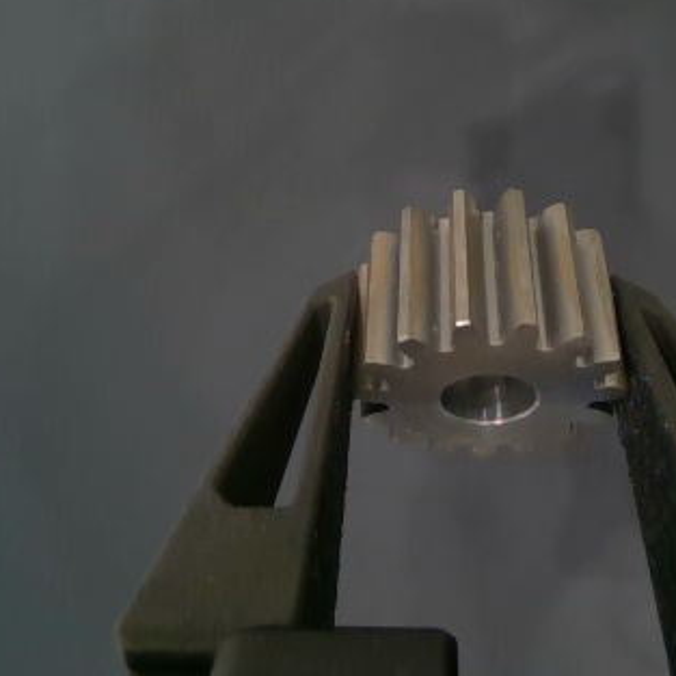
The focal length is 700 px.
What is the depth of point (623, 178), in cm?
24.7
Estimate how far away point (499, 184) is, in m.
0.253
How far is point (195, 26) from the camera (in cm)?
25.0
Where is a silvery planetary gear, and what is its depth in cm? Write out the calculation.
Position in the image: (491, 357)
Edge pixels: (361, 322), (614, 322)
Size in pixels = 614 − 361 = 253 px
Real size ≈ 3.9 cm
Depth = focal length × real size ÷ size in pixels = 700 × 3.9 ÷ 253 = 10.8 cm
